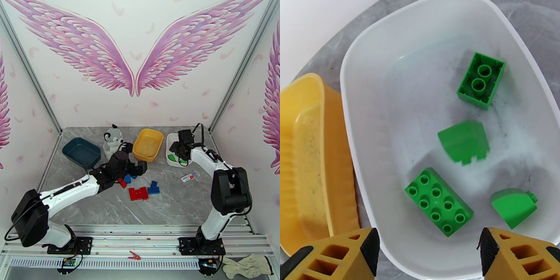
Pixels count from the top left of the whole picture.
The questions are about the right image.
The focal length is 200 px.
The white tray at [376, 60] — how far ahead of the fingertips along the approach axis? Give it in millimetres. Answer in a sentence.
Along the tool axis, the white tray at [376, 60] sits beyond the tool tip by 164 mm.
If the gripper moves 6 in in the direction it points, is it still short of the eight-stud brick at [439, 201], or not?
no
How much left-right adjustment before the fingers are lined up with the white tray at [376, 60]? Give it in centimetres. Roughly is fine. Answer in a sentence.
With respect to the gripper tips, the lateral displacement of the white tray at [376, 60] is 6 cm left.
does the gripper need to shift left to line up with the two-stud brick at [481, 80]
no
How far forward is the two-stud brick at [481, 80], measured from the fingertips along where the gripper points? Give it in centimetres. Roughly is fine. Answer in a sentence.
In the pointing direction, the distance still to close between the jaws and the two-stud brick at [481, 80] is 12 cm.
